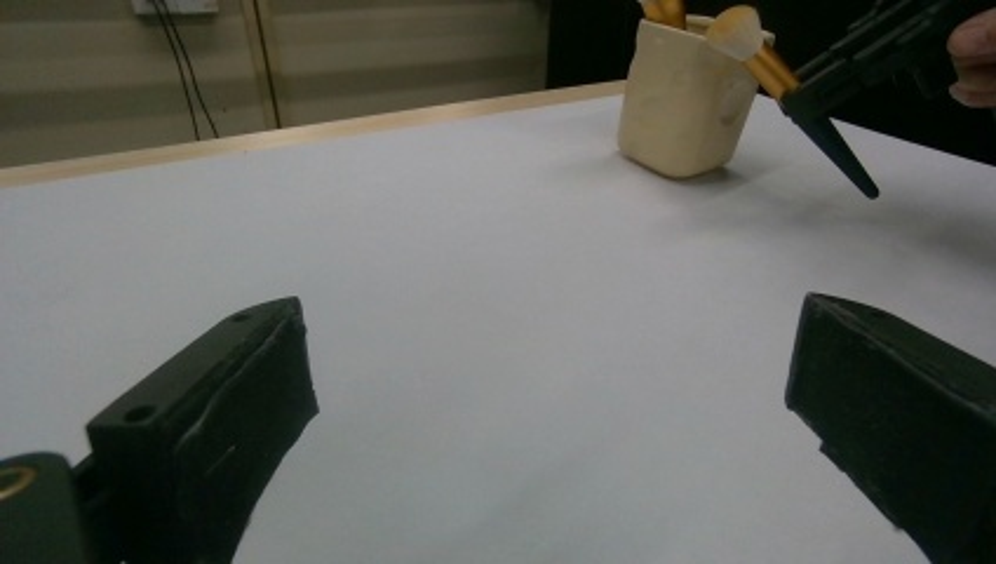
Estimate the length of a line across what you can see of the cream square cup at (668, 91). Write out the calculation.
Actual size ≈ 9.6 cm
Edge pixels: (626, 82), (747, 110)
Size in the image = √((747 − 626)² + (110 − 82)²) = 124 px
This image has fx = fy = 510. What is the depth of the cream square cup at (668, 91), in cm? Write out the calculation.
Depth = focal length × actual size ÷ size in the image = 510 × 9.6 ÷ 124 = 39.5 cm
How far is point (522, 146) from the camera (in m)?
0.452
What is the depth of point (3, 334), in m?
0.232
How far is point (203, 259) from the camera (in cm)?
28.8
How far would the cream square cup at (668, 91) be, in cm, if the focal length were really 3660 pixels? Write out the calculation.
Depth = focal length × actual size ÷ size in the image = 3660 × 9.6 ÷ 124 = 283.4 cm
